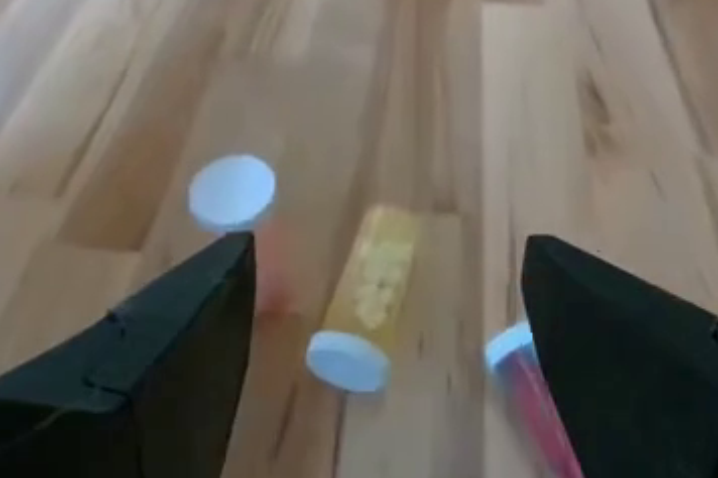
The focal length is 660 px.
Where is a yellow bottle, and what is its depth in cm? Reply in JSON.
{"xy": [349, 347], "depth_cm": 20.1}
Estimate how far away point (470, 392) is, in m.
0.213
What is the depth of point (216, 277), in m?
0.085
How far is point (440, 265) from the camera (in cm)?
24.4
